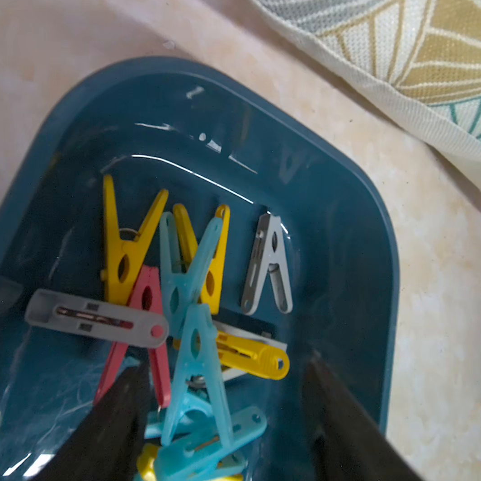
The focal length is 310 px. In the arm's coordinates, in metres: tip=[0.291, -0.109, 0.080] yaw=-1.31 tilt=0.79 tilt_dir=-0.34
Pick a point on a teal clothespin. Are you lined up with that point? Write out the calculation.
Teal clothespin: pixel (200, 349)
Where the gripper would land if lowered vertically: (173, 346)
Error right in the picture: about 0.011 m
Error up in the picture: about -0.002 m
Picture right, in the arm's axes = (cos(yaw), sin(yaw)) = (cos(-1.31), sin(-1.31)) = (0.258, -0.966)
Picture up, in the arm's axes = (-sin(yaw), cos(yaw)) = (0.966, 0.258)
Move = error right * picture right + error up * picture up = 0.011 * (0.258, -0.966) + (-0.002) * (0.966, 0.258) = (0.001, -0.011) m
New position = tip + move = (0.291, -0.109) + (0.001, -0.011) = (0.292, -0.120) m
Distance to move = sqrt(0.001^2 + (-0.011)^2) = 0.011 m
Lined up (within 0.02 m)? 0.011 < 0.02, so yes
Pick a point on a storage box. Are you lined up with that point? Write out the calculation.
Storage box: pixel (143, 80)
Where the gripper would land if lowered vertically: (173, 346)
Error right in the picture: about -0.028 m
Error up in the picture: about 0.088 m
Picture right, in the arm's axes = (cos(yaw), sin(yaw)) = (cos(-1.31), sin(-1.31)) = (0.258, -0.966)
Picture up, in the arm's axes = (-sin(yaw), cos(yaw)) = (0.966, 0.258)
Move = error right * picture right + error up * picture up = -0.028 * (0.258, -0.966) + 0.088 * (0.966, 0.258) = (0.078, 0.050) m
New position = tip + move = (0.291, -0.109) + (0.078, 0.050) = (0.369, -0.059) m
Distance to move = sqrt(0.078^2 + 0.050^2) = 0.093 m
Lined up (within 0.02 m)? 0.093 >= 0.02, so no
